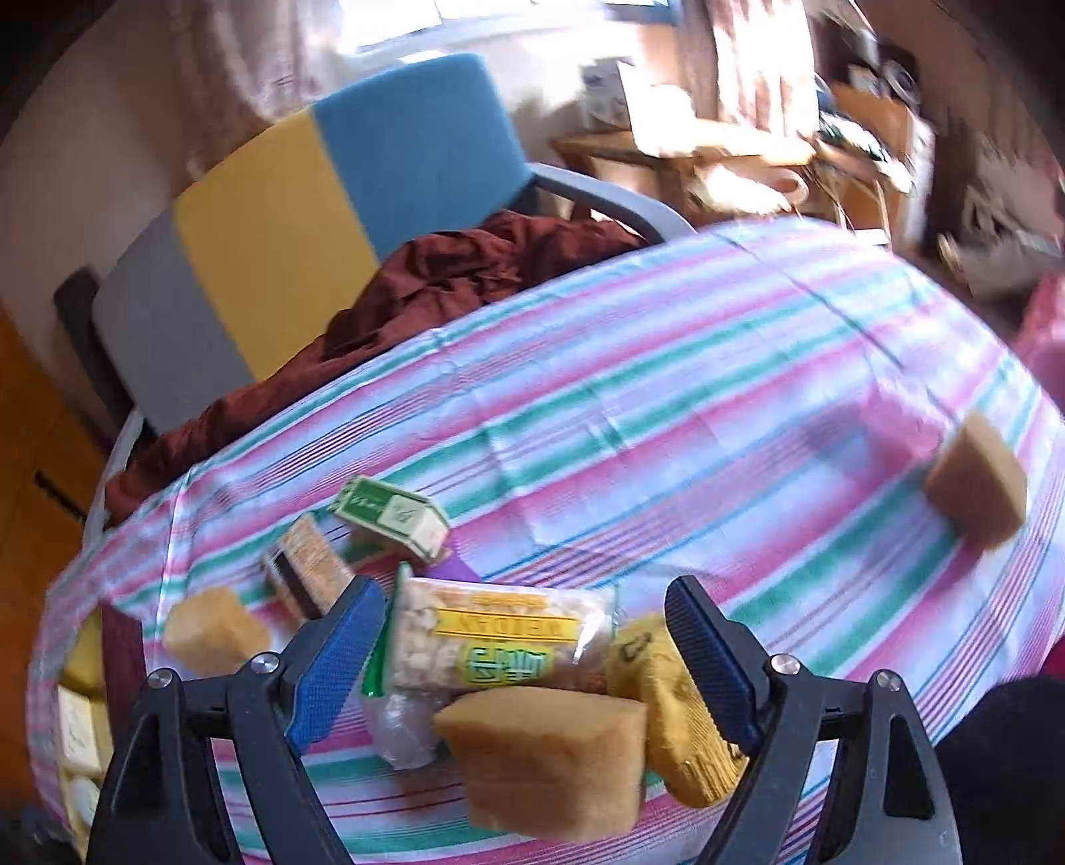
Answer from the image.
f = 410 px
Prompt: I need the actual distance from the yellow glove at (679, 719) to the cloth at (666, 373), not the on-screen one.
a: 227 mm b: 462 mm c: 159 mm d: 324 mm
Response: a

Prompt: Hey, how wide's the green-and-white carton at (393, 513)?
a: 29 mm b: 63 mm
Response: a

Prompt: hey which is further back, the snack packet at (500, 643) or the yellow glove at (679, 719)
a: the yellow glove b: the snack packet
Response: b

